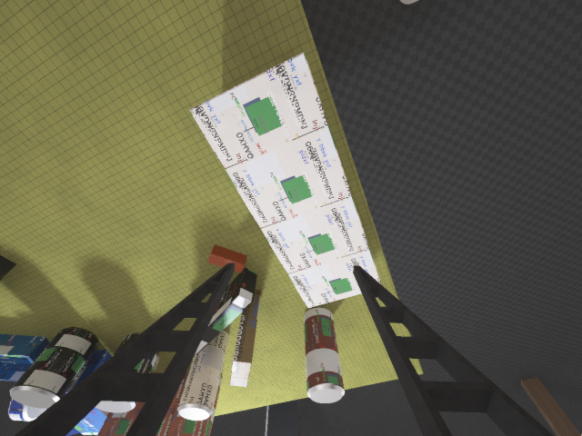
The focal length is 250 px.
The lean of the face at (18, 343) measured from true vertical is 0°.
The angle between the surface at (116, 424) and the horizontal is 90°.
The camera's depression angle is 58°.
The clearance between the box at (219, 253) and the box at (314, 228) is 0.083 m.
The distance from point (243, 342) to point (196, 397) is 0.131 m.
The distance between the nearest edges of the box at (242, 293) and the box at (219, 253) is 0.008 m.
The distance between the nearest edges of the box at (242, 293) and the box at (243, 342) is 0.005 m.
